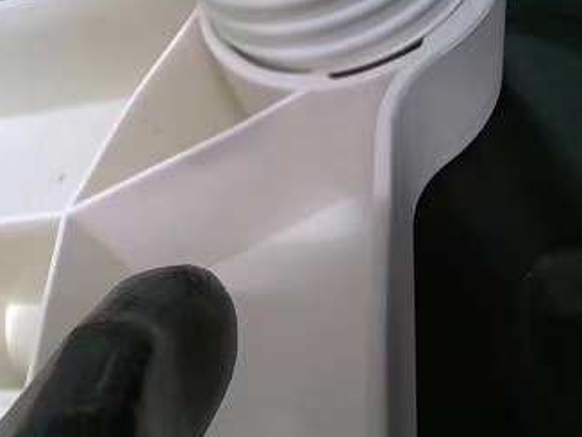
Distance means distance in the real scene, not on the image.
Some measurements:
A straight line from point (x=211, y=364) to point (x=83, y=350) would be 2cm long.
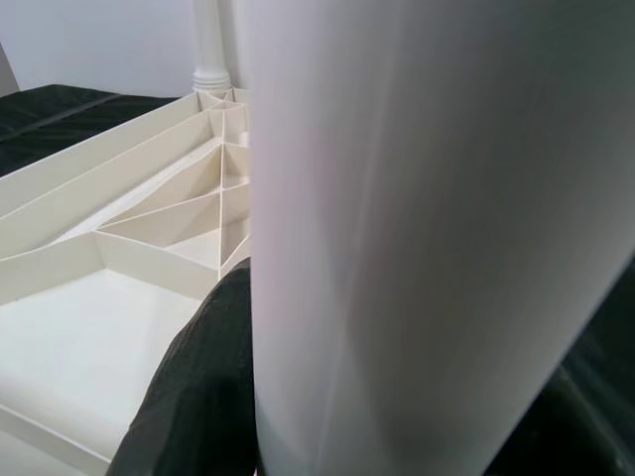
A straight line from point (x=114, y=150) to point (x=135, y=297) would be 21cm long.
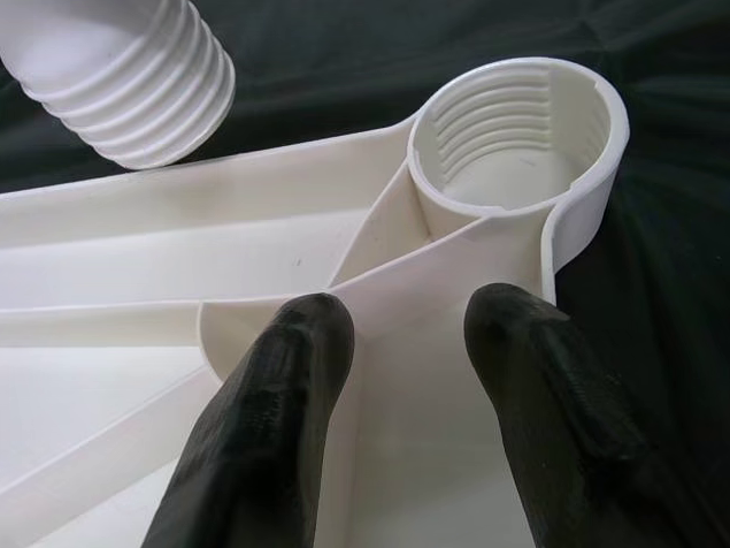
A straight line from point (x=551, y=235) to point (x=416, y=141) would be 6cm long.
